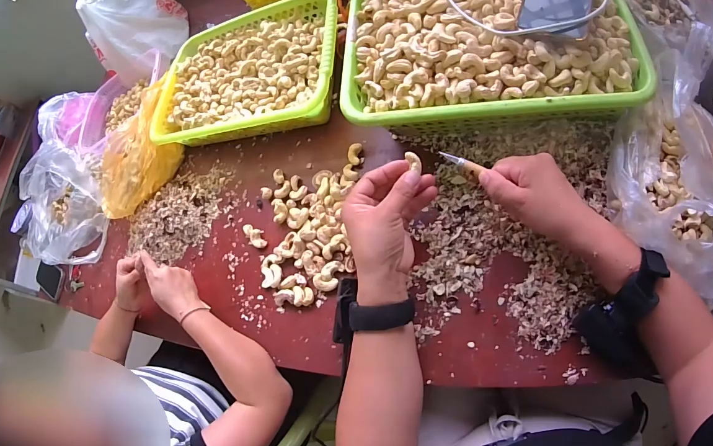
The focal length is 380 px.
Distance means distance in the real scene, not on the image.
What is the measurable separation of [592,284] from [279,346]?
36.0cm

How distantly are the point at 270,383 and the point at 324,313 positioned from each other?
104 mm

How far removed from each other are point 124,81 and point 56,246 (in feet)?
1.38

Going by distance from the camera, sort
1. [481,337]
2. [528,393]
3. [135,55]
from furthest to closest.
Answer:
[135,55]
[528,393]
[481,337]

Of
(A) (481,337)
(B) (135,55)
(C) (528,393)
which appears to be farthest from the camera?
(B) (135,55)

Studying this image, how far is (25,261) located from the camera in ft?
4.31

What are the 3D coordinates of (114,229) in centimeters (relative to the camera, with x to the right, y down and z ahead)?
(-47.9, 1.8, 65.1)

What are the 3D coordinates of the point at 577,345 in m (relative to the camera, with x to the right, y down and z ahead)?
(0.228, 0.124, 0.325)

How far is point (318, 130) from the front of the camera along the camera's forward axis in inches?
21.02

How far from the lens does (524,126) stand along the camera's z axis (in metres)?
0.39

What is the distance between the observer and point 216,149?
59.7 cm

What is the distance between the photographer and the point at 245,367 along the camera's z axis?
40.5cm

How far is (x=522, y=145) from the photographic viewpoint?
0.38 m

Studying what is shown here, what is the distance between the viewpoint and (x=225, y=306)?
49.3 centimetres

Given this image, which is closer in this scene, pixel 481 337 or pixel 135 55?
pixel 481 337

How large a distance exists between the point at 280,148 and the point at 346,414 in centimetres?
37.5

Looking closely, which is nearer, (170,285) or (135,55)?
(170,285)

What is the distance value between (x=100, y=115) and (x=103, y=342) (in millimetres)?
587

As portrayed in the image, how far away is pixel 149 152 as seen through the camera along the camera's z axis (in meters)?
0.57

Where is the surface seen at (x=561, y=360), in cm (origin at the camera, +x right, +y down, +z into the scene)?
(21.0, 13.7, 32.6)

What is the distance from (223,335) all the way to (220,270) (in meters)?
0.12

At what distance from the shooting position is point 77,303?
65.1 centimetres
